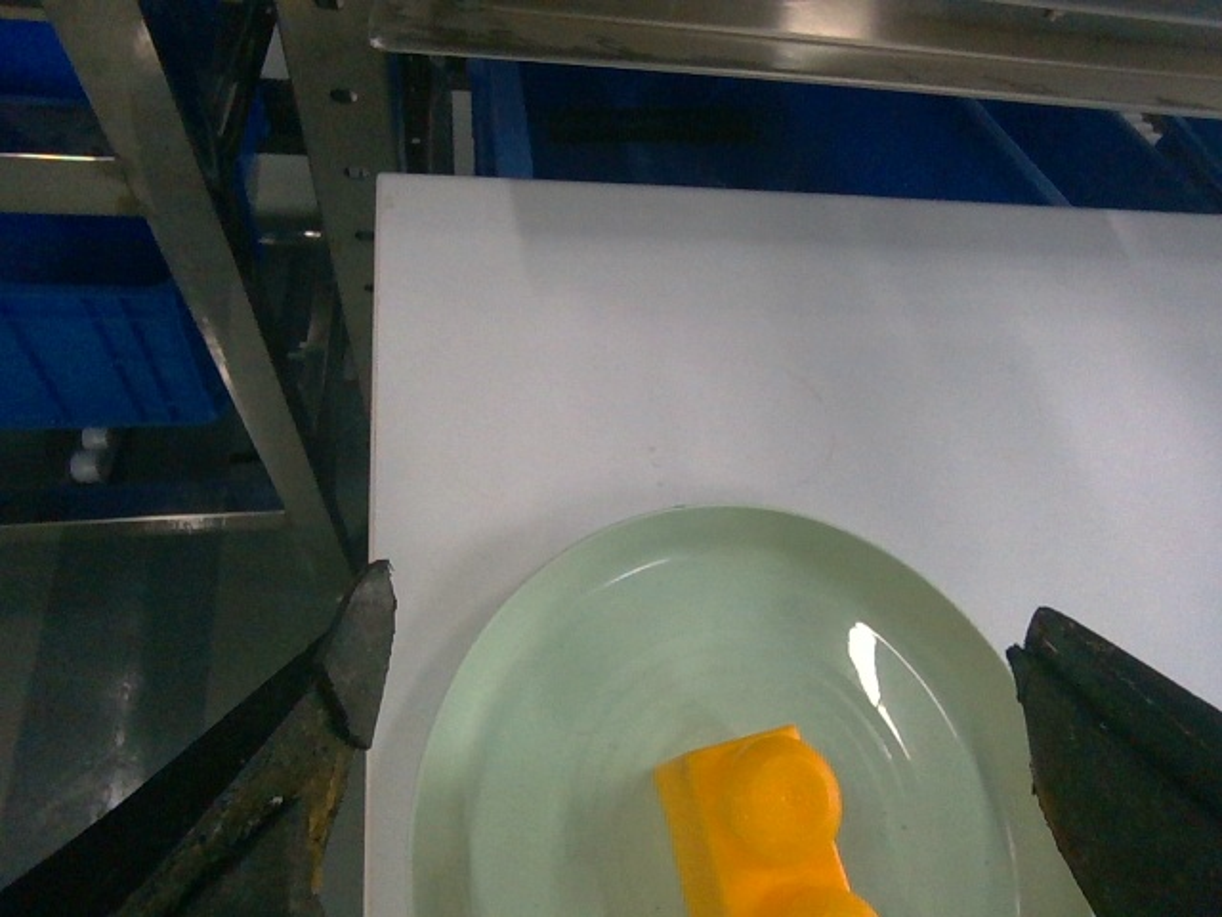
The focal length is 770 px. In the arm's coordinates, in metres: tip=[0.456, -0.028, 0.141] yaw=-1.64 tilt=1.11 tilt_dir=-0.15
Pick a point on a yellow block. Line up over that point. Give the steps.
Yellow block: pixel (753, 803)
Where the gripper would land: (592, 811)
Gap right in the picture ~ 0.029 m
Gap up in the picture ~ -0.007 m
Picture right, in the arm's axes = (cos(yaw), sin(yaw)) = (cos(-1.64), sin(-1.64)) = (-0.069, -0.998)
Picture up, in the arm's axes = (-sin(yaw), cos(yaw)) = (0.998, -0.069)
Move = gap right * picture right + gap up * picture up = 0.029 * (-0.069, -0.998) + (-0.007) * (0.998, -0.069) = (-0.009, -0.028) m
New position = tip + move = (0.456, -0.028) + (-0.009, -0.028) = (0.447, -0.056) m
Distance to move = sqrt((-0.009)**2 + (-0.028)**2) = 0.029 m
Lined up to begin with (within 0.02 m)? 0.029 >= 0.02, so no
